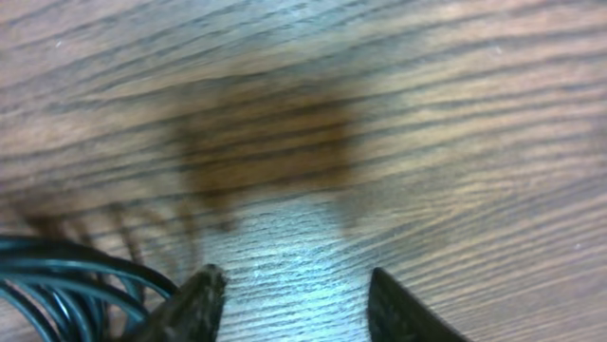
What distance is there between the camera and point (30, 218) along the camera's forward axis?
10.7 centimetres

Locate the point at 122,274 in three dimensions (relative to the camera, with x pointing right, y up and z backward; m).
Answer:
(-0.058, -0.034, -0.099)

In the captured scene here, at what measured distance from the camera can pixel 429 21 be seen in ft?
0.323

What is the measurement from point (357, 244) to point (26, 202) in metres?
0.119

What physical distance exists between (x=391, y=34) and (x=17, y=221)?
0.143 m

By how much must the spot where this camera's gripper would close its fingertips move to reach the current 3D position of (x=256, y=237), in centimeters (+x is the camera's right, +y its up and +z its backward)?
(-1.6, 1.0, -2.0)

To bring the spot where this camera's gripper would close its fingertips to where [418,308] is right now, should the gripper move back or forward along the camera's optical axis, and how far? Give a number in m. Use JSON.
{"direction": "back", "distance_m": 0.027}

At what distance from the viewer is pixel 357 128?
0.106 meters

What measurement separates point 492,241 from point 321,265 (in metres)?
0.070

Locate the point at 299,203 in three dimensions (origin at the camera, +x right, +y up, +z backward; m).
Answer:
(-0.001, -0.012, -0.113)

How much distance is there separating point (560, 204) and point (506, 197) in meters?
0.023

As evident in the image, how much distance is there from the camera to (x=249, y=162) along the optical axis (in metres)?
0.107

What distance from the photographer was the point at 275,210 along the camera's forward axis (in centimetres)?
11.3

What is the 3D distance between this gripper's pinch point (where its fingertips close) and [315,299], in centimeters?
3.5

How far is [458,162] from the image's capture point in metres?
0.113

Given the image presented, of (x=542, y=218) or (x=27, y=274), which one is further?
(x=542, y=218)

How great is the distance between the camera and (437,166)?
0.369 feet

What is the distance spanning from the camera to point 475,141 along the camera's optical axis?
0.111 meters

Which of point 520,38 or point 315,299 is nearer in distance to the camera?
point 520,38

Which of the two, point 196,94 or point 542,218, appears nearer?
point 196,94

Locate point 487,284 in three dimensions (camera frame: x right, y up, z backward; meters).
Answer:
(0.079, -0.048, -0.129)

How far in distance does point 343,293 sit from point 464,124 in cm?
7.9

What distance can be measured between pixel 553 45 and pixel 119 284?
6.93 inches

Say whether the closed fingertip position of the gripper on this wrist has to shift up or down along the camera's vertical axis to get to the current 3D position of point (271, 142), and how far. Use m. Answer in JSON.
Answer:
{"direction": "up", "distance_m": 0.044}

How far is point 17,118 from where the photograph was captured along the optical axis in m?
0.097
